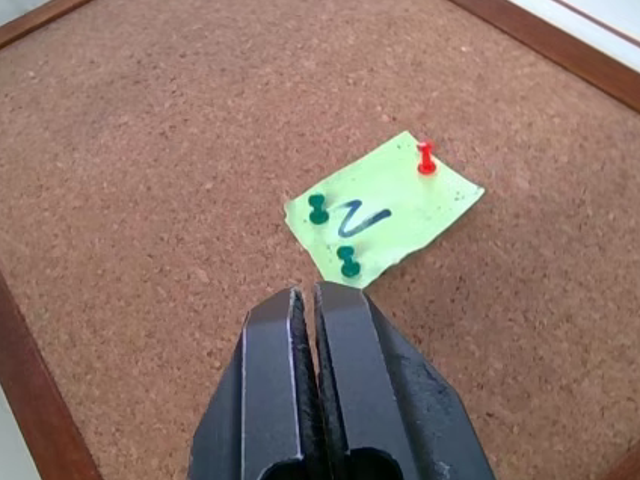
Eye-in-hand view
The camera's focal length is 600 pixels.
How long does the small pale lime-green paper note measure from end to end? Roughly is fine. Tell me briefly.
I'd put the small pale lime-green paper note at 7 cm.

camera to the small pale lime-green paper note distance pls
Roughly is fine. Tell me briefly.
Roughly 24 cm.

How far are the small pale lime-green paper note and the tiny pushpins from each other? Roughly is fine. Tell me briefly.
My estimate is 3 cm.

